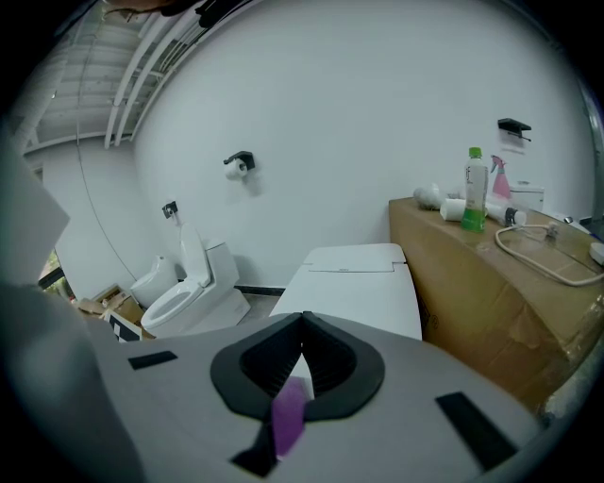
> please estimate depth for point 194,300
68.0 cm
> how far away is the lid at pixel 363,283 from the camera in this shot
39.9 cm
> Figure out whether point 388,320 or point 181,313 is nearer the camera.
point 388,320
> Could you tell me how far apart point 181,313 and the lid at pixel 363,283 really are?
93.2 cm
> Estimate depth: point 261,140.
70.9 cm
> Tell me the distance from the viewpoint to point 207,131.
77.0 cm
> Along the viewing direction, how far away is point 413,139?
48.9 cm
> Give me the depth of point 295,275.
52.4 cm
